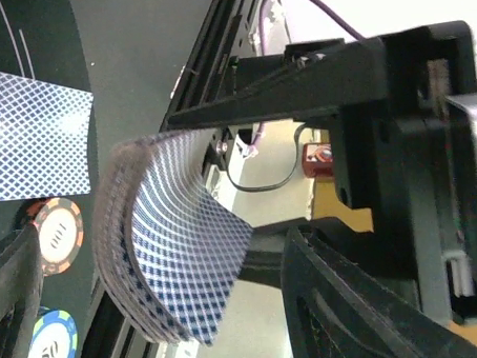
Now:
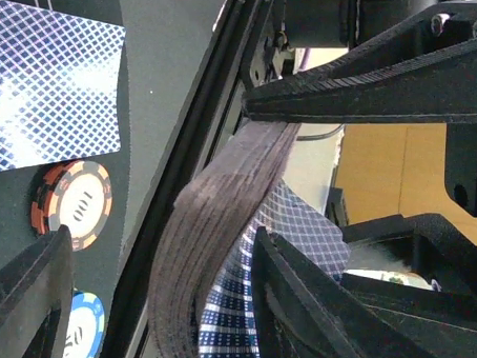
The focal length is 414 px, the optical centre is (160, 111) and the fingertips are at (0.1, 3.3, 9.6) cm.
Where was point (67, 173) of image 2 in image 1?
[45, 206]
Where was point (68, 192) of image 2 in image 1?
[46, 222]
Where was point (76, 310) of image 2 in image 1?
[50, 324]
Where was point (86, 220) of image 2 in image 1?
[61, 248]
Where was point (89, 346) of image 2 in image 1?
out of view
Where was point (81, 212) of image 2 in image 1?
[57, 240]
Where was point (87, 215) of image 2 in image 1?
[62, 244]
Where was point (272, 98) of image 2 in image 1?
[185, 113]
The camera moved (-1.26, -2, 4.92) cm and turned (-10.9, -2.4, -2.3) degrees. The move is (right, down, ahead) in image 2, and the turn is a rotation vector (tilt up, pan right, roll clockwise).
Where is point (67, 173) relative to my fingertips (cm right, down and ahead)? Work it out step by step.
Same point in image 1: (45, 206)
Lens distortion: small
Without the rotation = (45, 206) rotated by (10.9, 2.4, 2.3) degrees = (64, 121)
Parallax in y = 121 − 173 = -52 px
Pixels from centre = 121 − 111 = 10 px
Depth = (focal length × move down − pixels from centre × move ahead) ÷ parallax = (414 × (-2) − 10 × 4.92) ÷ (-52) = (-828 − 49.2) ÷ (-52) = -877.2 ÷ (-52) = 16.9 cm
Right of the camera = (x − centre x) × depth ÷ focal length = (67 − 160) × 16.9 ÷ 414 = -3.8 cm
Down from the camera = (y − centre y) × depth ÷ focal length = (173 − 111) × 16.9 ÷ 414 = 2.5 cm
From the fingertips = (right, down, depth) − fingertips = (-3.8, 2.5, 16.9) − (0.1, 3.3, 9.6) = (-3.9, -0.8, 7.3) cm
Would closing now pinch that exact spot? no
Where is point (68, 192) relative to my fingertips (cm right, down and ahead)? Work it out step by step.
Same point in image 1: (46, 222)
Lens distortion: small
Without the rotation = (46, 222) rotated by (10.9, 2.4, 2.3) degrees = (65, 136)
Parallax in y = 136 − 192 = -56 px
Pixels from centre = 136 − 111 = 25 px
Depth = (focal length × move down − pixels from centre × move ahead) ÷ parallax = (414 × (-2) − 25 × 4.92) ÷ (-56) = (-828 − 123) ÷ (-56) = -951 ÷ (-56) = 17.0 cm
Right of the camera = (x − centre x) × depth ÷ focal length = (68 − 160) × 17.0 ÷ 414 = -3.8 cm
Down from the camera = (y − centre y) × depth ÷ focal length = (192 − 111) × 17.0 ÷ 414 = 3.3 cm
From the fingertips = (right, down, depth) − fingertips = (-3.8, 3.3, 17.0) − (0.1, 3.3, 9.6) = (-3.9, 0.0, 7.4) cm
Would closing now pinch that exact spot? no
